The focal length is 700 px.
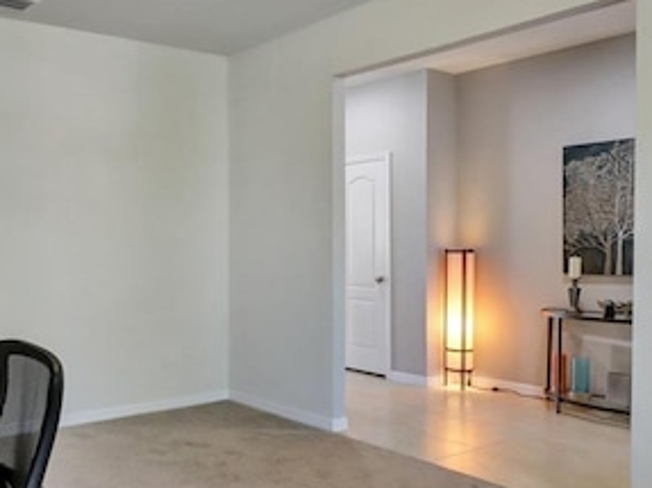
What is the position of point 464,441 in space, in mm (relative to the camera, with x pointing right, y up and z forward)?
(842, -1248, 4530)

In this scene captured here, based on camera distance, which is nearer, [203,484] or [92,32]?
[203,484]

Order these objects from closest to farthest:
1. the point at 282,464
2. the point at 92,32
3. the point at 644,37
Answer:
the point at 644,37
the point at 282,464
the point at 92,32

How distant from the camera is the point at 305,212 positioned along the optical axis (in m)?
4.82

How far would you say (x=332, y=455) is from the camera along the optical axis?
13.5 ft

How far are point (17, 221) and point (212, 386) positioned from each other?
1.99 m

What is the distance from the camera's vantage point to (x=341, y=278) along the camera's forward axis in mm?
4663

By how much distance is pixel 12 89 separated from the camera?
4.29m

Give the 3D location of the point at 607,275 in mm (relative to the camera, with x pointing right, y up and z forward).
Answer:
(2052, -255, 5652)

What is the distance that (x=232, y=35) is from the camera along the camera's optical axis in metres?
4.91

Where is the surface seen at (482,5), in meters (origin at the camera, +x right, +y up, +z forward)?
(0.75, 1.19, 3.78)

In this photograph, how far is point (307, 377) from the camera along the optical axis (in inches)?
189

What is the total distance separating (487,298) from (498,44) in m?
2.11

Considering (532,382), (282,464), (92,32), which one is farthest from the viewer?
(532,382)

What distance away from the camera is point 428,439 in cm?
455

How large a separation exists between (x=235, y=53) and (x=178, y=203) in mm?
1229

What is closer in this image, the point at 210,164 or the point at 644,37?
the point at 644,37

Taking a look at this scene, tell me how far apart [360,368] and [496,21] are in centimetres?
388

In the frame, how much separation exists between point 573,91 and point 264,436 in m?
3.59

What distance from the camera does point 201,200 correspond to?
5.32 meters

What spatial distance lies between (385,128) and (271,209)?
2003 millimetres

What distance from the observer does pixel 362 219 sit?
681 centimetres
